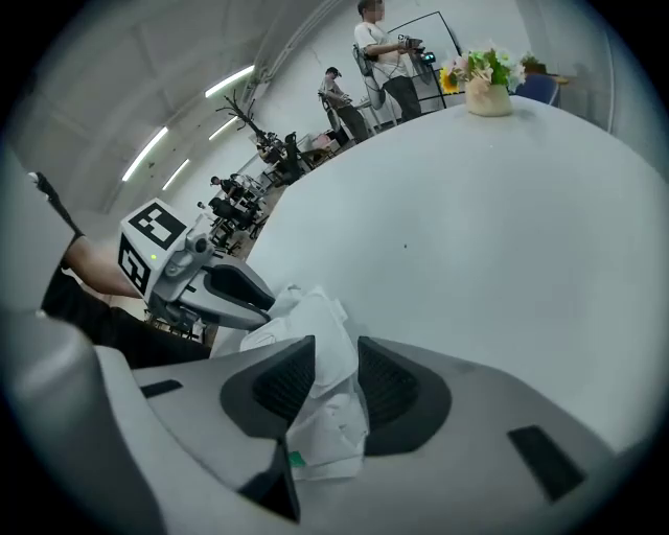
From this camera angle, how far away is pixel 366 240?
0.222 m

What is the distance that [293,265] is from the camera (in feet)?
0.948

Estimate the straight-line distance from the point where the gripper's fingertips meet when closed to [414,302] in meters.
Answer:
0.090

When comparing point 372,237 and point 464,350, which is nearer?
point 464,350

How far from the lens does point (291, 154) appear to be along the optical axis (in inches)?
97.79

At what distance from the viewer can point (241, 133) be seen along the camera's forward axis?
194.16 inches

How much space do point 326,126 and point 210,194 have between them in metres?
5.140

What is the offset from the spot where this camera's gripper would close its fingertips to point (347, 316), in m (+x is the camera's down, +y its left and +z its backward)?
(0.003, -0.017, -0.065)

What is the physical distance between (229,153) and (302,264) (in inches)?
316.80

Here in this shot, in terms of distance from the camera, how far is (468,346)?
9.7 cm

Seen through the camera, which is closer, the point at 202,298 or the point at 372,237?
the point at 202,298

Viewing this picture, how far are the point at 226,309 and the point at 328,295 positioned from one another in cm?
12.4

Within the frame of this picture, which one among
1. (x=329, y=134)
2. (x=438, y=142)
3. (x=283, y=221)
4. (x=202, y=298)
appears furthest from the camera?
(x=329, y=134)

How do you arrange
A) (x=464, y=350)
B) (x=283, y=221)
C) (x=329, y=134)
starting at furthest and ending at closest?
(x=329, y=134) > (x=283, y=221) > (x=464, y=350)

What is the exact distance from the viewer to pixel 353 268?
0.683 ft

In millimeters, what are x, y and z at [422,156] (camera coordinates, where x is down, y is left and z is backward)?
(-219, -169, -259)

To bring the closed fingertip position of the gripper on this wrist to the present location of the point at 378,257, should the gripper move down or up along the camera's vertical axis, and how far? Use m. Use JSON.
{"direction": "up", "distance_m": 0.063}

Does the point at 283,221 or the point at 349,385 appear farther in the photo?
the point at 283,221

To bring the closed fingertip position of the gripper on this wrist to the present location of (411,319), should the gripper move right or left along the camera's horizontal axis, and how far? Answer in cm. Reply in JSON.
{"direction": "right", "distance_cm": 7.5}

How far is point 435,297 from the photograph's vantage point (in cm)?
13.4

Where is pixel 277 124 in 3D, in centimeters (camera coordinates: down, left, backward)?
(-548.5, 237.6, -475.3)

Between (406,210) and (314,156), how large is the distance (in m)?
3.074

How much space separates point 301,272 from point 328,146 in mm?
4860

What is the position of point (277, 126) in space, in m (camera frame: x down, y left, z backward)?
(-5.510, 2.423, -4.885)

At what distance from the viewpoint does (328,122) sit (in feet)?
12.415

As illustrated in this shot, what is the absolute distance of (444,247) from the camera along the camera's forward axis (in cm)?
15.2

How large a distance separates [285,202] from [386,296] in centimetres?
52.4
